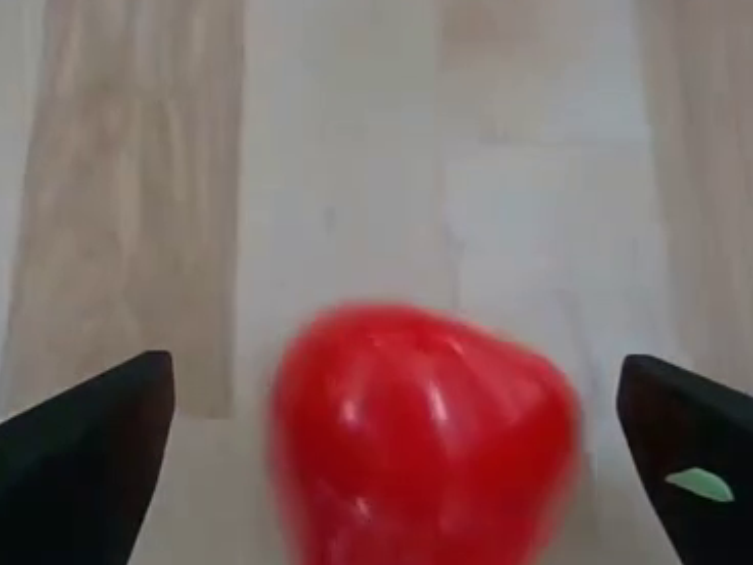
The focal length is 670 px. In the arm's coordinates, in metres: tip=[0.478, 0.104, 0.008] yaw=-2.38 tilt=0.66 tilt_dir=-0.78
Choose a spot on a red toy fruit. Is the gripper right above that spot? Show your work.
Red toy fruit: pixel (422, 459)
Going straight down, the gripper lands at: (400, 382)
Error right in the image ≈ 0.003 m
Error up in the image ≈ -0.013 m
Image right, in the arm's axes = (cos(yaw), sin(yaw)) = (cos(-2.38), sin(-2.38)) = (-0.724, -0.690)
Image up, in the arm's axes = (-sin(yaw), cos(yaw)) = (0.690, -0.724)
Move = error right × image right + error up × image up = 0.003 × (-0.724, -0.690) + (-0.013) × (0.690, -0.724) = (-0.011, 0.007) m
Goal = tip + move = (0.478, 0.104) + (-0.011, 0.007) = (0.467, 0.111) m
Distance to move = √((-0.011)² + 0.007²) = 0.013 m
Lined up (within 0.02 m)? 0.013 < 0.02, so yes
